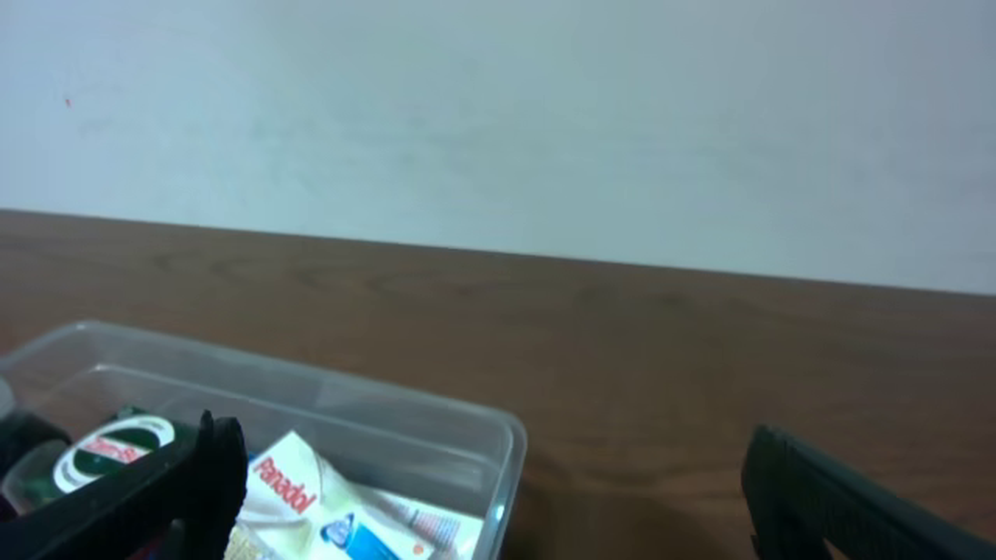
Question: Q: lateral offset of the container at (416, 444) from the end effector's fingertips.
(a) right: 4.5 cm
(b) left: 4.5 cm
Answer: b

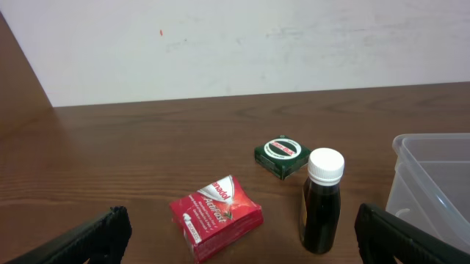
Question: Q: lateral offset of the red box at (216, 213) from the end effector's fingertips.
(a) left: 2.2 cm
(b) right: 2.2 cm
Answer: a

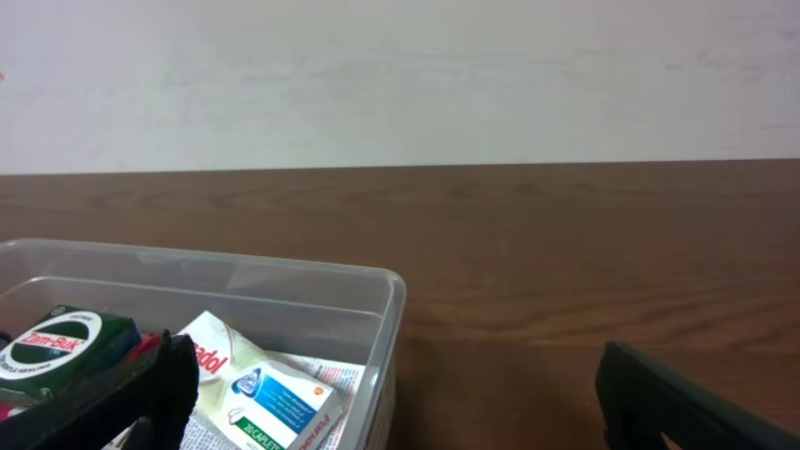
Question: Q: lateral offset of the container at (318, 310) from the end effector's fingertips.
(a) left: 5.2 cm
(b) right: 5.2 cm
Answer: a

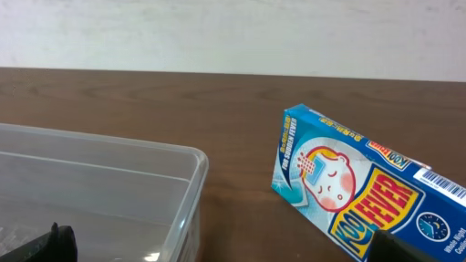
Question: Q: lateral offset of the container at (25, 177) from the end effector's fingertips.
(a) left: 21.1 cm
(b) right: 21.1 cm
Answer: a

